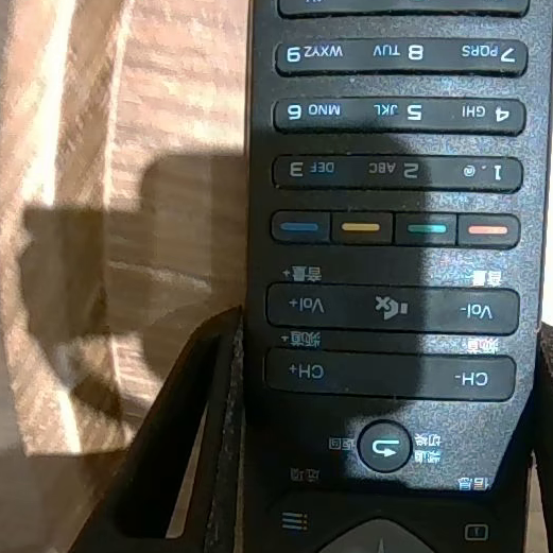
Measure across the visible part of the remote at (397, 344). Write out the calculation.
Actual size ~ 4.0 cm
Edges: (244, 339), (536, 349)
Apparent size = sqrt((536 - 244)**2 + (349 - 339)**2) = 292 px
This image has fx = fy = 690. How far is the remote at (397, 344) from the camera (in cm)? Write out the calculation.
Distance = focal length * actual size / apparent size = 690 * 4.0 / 292 = 9.5 cm
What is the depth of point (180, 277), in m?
0.132
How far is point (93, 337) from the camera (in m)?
0.130
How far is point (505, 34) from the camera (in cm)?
9.2
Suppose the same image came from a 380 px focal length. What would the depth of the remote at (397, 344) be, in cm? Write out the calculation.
Distance = focal length * actual size / apparent size = 380 * 4.0 / 292 = 5.2 cm
